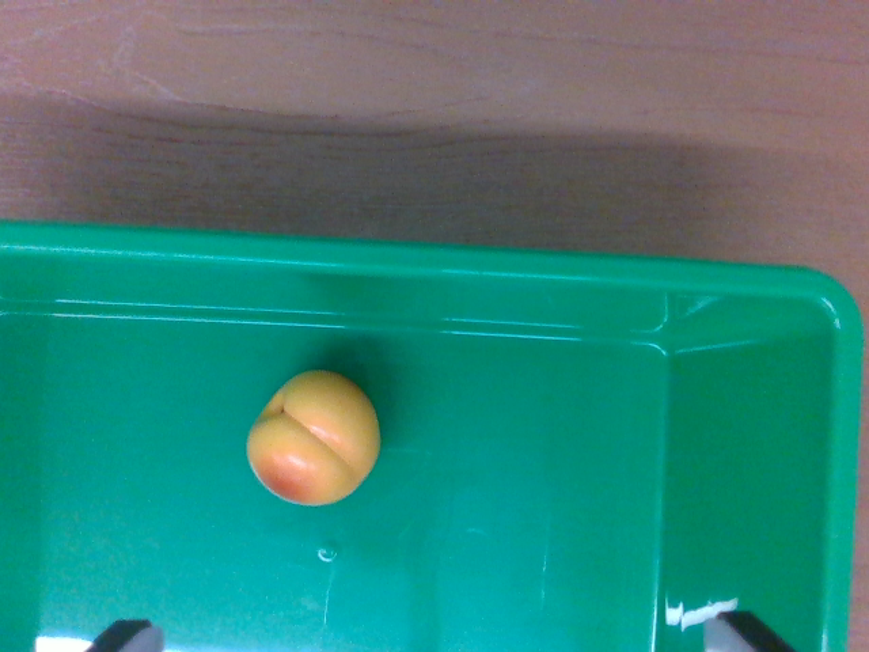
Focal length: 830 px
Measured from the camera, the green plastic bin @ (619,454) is 43 centimeters away.
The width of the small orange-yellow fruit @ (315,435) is 6 centimeters.
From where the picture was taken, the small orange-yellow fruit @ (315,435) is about 37 centimeters away.
